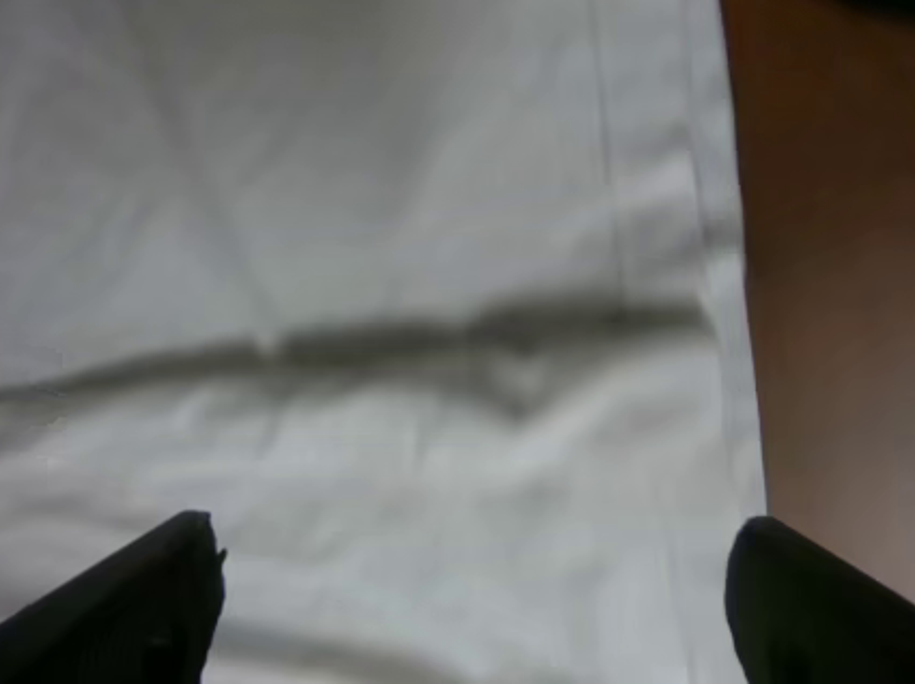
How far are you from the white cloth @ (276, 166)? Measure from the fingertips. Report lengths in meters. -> About 0.173 m.
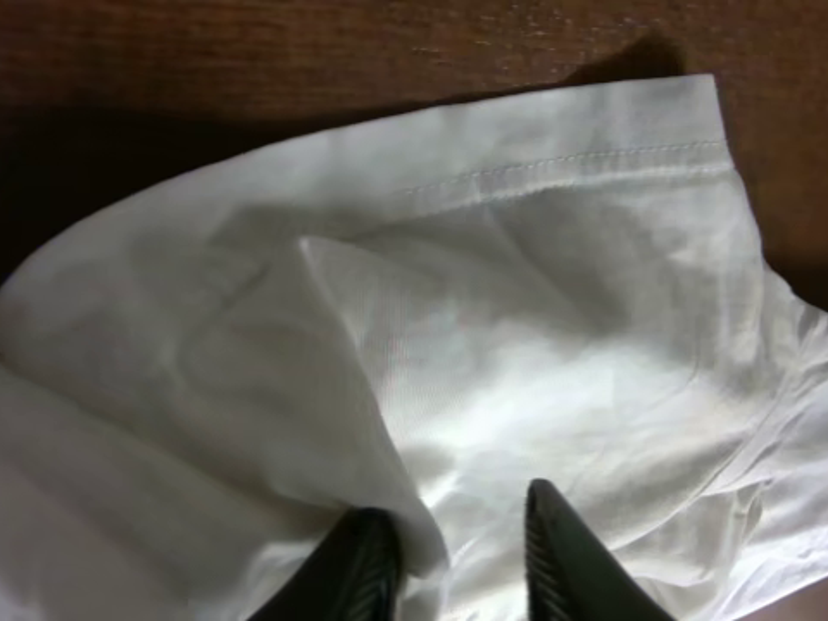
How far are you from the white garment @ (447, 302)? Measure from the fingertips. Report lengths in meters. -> About 0.039 m.
